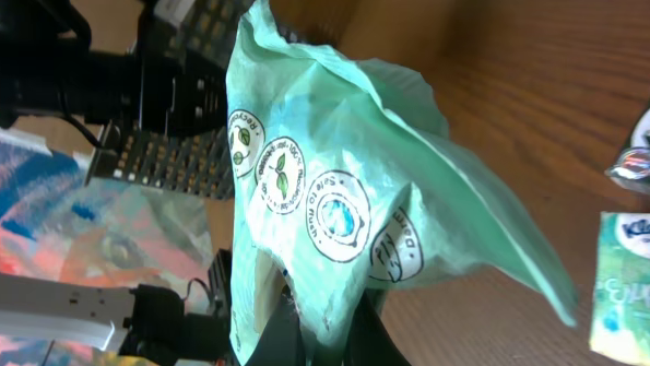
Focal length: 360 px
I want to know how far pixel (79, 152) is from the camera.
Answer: Approximately 35.3 in.
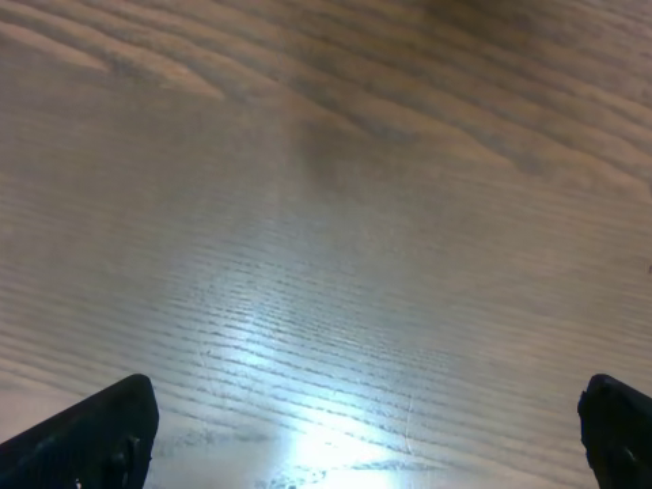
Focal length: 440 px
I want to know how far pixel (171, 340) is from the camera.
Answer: Approximately 10.2 in.
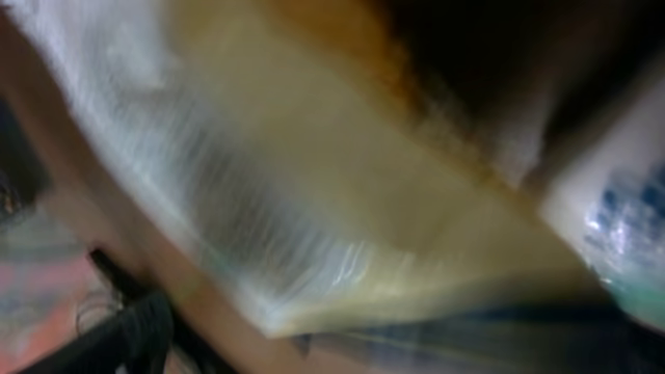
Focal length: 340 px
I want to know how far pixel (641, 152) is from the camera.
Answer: Approximately 2.7 in.
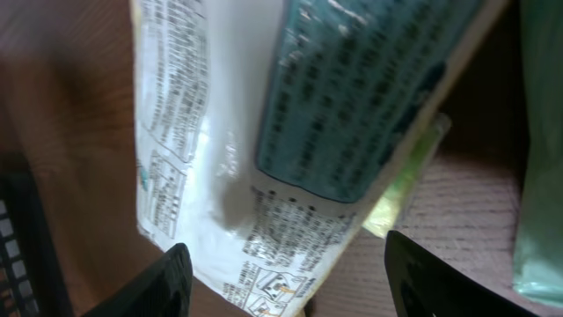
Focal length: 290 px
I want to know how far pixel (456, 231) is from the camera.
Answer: Approximately 4.8 in.
